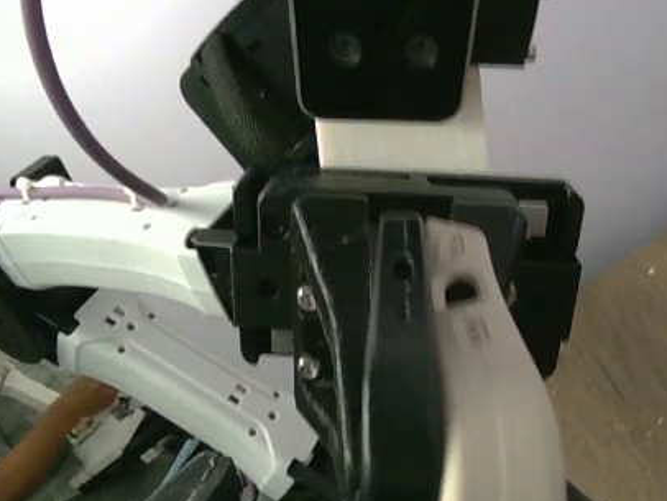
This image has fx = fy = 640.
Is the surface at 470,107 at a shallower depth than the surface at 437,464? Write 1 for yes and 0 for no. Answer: 0
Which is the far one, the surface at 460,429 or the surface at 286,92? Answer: the surface at 286,92
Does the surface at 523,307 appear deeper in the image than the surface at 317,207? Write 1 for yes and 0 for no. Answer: 1
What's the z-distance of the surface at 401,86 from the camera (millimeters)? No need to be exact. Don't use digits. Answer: one hundred sixty-two millimetres
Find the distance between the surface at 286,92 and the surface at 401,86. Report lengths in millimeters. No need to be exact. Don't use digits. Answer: ninety millimetres
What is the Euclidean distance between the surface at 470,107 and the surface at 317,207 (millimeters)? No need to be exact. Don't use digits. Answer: fifty millimetres
